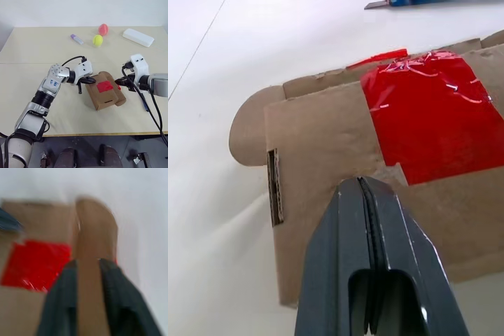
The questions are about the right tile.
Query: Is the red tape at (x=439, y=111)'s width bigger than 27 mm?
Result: Yes.
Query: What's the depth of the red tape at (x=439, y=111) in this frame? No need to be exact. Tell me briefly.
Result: From where the picture was taken, the red tape at (x=439, y=111) is about 12 cm away.
